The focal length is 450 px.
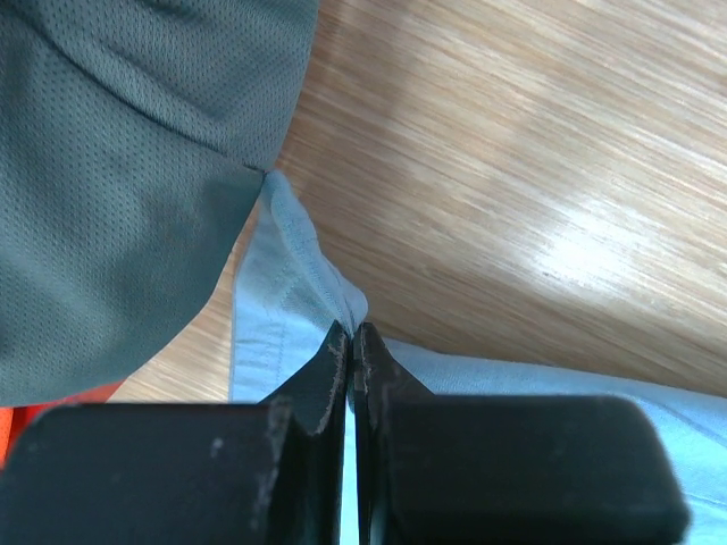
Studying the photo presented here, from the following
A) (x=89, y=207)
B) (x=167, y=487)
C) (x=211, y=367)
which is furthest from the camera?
(x=211, y=367)

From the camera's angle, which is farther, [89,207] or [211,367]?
[211,367]

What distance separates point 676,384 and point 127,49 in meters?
0.224

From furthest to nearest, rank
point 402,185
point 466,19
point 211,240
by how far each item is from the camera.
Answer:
point 402,185 > point 466,19 > point 211,240

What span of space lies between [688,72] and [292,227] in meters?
0.139

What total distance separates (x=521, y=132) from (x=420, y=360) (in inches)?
4.00

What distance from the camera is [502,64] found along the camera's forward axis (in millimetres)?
151

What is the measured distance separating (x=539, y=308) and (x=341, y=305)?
89 mm

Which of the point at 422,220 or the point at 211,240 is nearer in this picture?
the point at 211,240

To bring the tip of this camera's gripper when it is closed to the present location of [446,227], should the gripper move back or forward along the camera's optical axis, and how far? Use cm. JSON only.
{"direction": "forward", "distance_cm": 2.8}

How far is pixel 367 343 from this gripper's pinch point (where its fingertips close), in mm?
30

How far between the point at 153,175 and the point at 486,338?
0.487ft

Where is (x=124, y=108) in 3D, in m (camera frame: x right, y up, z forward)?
(-0.049, 0.034, 0.090)

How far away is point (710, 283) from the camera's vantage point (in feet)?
0.550

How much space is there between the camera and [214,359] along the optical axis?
0.743 feet

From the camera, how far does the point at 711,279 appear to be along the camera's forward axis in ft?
0.548

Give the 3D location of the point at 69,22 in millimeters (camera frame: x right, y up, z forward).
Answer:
(-55, 47, 82)

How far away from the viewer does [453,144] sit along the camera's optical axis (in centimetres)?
16.4

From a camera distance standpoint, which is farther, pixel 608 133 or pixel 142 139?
pixel 608 133

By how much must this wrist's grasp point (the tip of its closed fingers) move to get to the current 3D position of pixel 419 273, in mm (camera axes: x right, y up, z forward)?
(26, 19, 38)

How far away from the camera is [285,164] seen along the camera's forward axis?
178 mm

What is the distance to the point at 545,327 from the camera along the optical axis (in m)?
0.187

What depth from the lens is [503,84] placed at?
0.503 feet

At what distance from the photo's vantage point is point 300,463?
4.4cm

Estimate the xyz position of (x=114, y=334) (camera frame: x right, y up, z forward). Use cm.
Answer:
(-6.0, -1.4, 10.6)

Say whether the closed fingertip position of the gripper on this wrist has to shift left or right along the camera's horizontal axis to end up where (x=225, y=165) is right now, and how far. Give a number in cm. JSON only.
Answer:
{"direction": "left", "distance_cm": 2.9}

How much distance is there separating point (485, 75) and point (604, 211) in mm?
67
